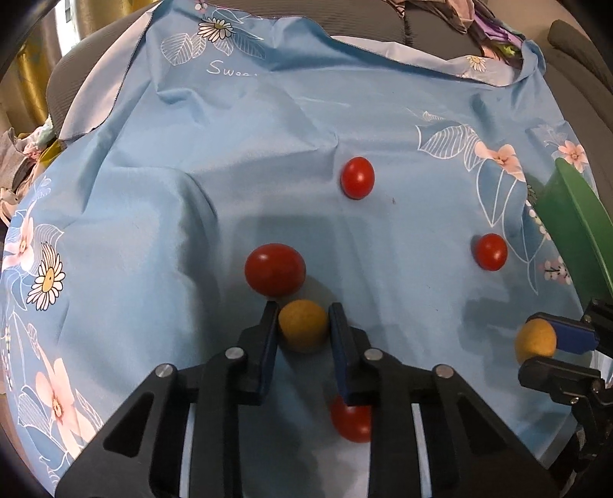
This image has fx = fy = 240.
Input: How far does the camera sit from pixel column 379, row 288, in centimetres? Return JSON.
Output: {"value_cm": 13.7}
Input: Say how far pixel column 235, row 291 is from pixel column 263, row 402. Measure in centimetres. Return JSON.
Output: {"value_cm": 7.3}
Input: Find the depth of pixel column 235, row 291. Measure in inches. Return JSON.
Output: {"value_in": 5.1}
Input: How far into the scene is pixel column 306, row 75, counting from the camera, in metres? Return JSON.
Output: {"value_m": 0.289}
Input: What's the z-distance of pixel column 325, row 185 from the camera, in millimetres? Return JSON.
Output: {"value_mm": 166}
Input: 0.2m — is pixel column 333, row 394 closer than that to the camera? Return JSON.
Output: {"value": true}
